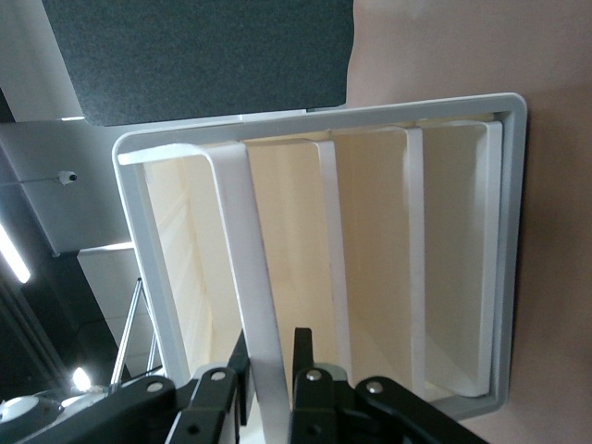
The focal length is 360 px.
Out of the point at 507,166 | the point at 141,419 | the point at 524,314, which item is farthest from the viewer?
the point at 524,314

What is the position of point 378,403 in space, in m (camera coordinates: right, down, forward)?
(0.023, 0.052, 0.104)

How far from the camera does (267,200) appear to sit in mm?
369

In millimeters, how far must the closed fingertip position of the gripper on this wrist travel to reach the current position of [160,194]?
168

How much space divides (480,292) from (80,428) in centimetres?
30.9

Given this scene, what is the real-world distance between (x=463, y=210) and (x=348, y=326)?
14.3 cm

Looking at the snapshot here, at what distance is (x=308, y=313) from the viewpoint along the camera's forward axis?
1.102ft

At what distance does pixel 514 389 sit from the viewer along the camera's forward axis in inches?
12.58

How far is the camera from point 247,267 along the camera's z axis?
0.133 meters

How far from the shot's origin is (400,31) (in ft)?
1.474

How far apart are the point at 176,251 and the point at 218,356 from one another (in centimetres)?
16.8

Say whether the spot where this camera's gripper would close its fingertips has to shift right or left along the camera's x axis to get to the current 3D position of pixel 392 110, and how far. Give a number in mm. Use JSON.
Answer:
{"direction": "right", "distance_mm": 74}

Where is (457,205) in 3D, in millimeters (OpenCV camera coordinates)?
(138, -18, 311)

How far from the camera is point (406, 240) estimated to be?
300mm

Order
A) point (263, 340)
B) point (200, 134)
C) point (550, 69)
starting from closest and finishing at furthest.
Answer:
1. point (263, 340)
2. point (200, 134)
3. point (550, 69)

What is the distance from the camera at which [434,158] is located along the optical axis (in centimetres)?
29.0

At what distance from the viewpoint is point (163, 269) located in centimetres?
25.1

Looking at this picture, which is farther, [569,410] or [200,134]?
[569,410]

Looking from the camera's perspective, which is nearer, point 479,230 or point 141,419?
point 141,419

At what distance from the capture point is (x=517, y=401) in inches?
12.49

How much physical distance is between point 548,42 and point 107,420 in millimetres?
322

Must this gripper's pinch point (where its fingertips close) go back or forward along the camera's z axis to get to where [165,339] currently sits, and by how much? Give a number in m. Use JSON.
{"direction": "forward", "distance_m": 0.093}

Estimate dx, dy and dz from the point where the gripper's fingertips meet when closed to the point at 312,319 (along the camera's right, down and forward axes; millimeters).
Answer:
(22, 23, 164)

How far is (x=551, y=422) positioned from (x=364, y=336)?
0.184 metres

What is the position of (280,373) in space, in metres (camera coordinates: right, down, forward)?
(-0.007, 0.056, 0.135)

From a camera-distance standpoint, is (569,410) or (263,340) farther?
(569,410)

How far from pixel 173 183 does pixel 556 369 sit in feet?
1.150
